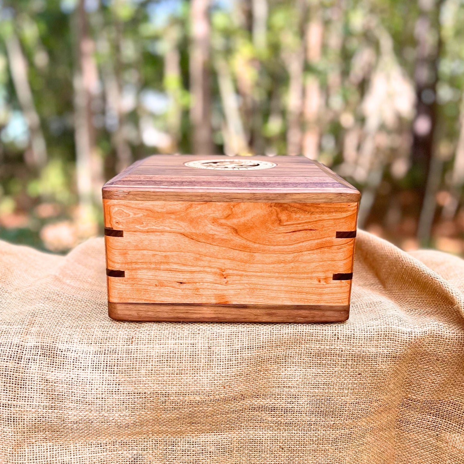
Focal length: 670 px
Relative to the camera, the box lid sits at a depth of 550 millimetres.
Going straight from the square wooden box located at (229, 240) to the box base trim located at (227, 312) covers 63 millimetres.
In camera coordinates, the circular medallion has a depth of 636 millimetres.
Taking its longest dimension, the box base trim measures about 198 millimetres.
